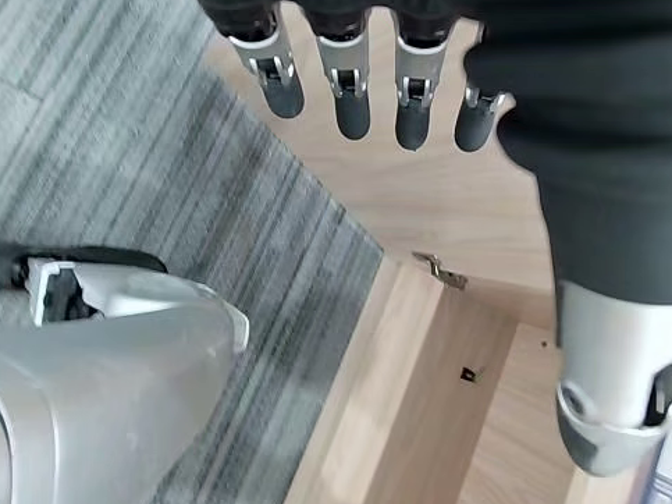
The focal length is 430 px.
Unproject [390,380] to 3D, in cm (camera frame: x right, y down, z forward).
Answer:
(9.3, 22.0, 73.4)

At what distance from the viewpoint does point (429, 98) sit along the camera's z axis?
0.513 feet

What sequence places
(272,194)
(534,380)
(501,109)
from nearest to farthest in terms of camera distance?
(501,109)
(272,194)
(534,380)

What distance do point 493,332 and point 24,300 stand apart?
74.4 centimetres

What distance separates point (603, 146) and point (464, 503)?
95.3cm

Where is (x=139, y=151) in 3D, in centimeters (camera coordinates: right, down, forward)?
(-25.0, -13.0, 59.5)

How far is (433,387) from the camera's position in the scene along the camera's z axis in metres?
0.781

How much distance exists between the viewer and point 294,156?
0.680 meters

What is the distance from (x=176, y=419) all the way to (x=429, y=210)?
37.9 centimetres

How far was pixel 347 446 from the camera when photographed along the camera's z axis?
708 millimetres

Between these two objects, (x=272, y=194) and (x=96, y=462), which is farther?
(x=272, y=194)

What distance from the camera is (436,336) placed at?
2.523 feet

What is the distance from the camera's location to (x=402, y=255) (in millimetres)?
712

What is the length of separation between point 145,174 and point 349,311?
0.369m

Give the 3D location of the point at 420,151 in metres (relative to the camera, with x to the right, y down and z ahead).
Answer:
(0.085, -0.101, 0.429)

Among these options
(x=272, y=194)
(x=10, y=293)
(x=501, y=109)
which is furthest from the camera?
(x=272, y=194)

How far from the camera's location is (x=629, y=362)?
65mm

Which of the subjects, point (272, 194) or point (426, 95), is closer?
point (426, 95)

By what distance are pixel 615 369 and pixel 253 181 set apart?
62.5 cm

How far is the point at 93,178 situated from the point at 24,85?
120 mm

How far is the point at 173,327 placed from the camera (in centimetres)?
25.6

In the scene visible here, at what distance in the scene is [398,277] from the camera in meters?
0.721

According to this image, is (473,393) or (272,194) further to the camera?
(473,393)
